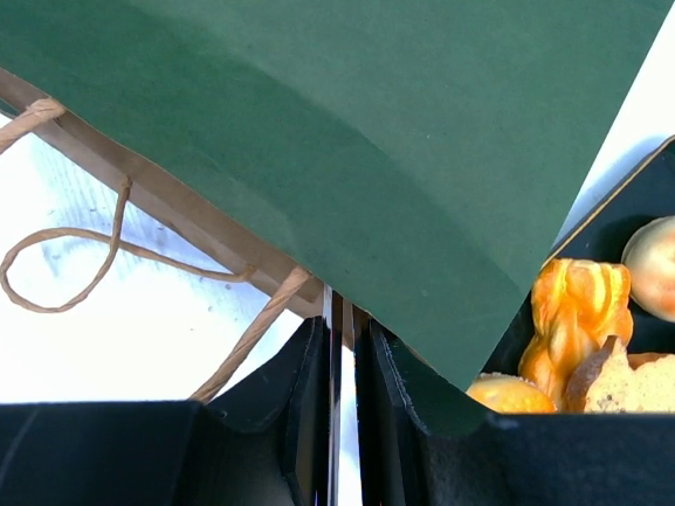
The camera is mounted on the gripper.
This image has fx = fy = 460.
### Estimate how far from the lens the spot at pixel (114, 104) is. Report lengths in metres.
0.118 m.

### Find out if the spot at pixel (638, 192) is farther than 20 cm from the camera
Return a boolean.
True

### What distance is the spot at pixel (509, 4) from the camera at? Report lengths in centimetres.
16.2 cm.

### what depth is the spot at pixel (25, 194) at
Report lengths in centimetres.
24.6 cm.

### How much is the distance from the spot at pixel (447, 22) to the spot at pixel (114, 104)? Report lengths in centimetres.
11.0 cm.

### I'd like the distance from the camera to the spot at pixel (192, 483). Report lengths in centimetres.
4.1 cm.

